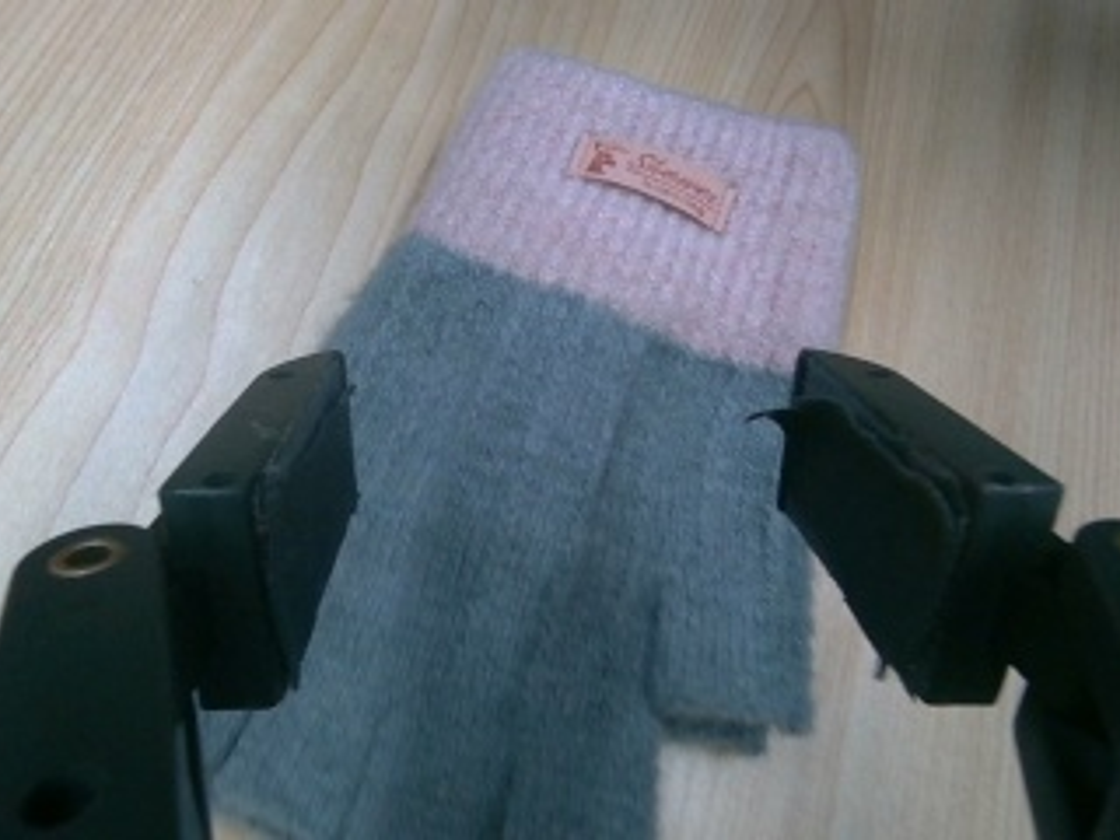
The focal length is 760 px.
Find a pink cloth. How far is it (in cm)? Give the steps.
Position in the image: (736, 288)
Edge pixels: (447, 155), (848, 264)
Size in pixels = √((848 − 447)² + (264 − 155)²) = 416 px
Real size ≈ 8.1 cm
Distance from the camera = focal length × real size / size in pixels = 760 × 8.1 / 416 = 14.8 cm
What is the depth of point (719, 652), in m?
0.132
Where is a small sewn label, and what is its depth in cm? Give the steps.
Position in the image: (614, 162)
Edge pixels: (580, 147), (730, 206)
Size in pixels = √((730 − 580)² + (206 − 147)²) = 161 px
Real size ≈ 3.1 cm
Distance from the camera = focal length × real size / size in pixels = 760 × 3.1 / 161 = 14.6 cm
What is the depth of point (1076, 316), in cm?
18.7
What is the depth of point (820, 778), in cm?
14.4
